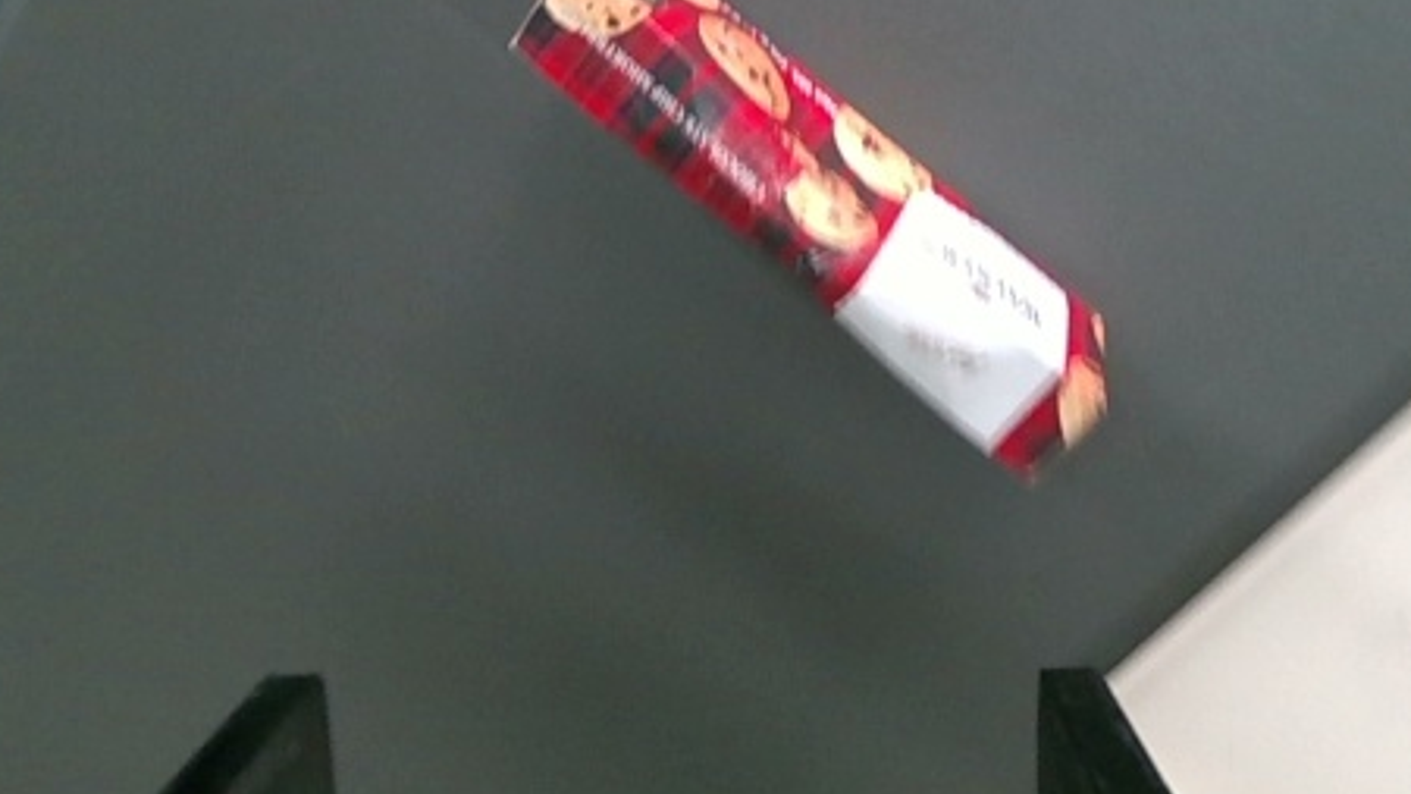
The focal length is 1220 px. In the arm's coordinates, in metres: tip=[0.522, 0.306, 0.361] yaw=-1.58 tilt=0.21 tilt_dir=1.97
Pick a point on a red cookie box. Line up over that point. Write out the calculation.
Red cookie box: pixel (813, 196)
Where the gripper would land: (875, 244)
Offset right in the picture ≈ -0.022 m
Offset up in the picture ≈ 0.017 m
Picture right, in the arm's axes = (cos(yaw), sin(yaw)) = (cos(-1.58), sin(-1.58)) = (-0.009, -1.000)
Picture up, in the arm's axes = (-sin(yaw), cos(yaw)) = (1.000, -0.009)
Move = offset right · picture right + offset up · picture up = -0.022 · (-0.009, -1.000) + 0.017 · (1.000, -0.009) = (0.017, 0.022) m
Target = tip + move = (0.522, 0.306) + (0.017, 0.022) = (0.539, 0.328) m
Distance to move = √(0.017² + 0.022²) = 0.028 m
Lined up to begin with (within 0.02 m)? 0.028 ≥ 0.02, so no
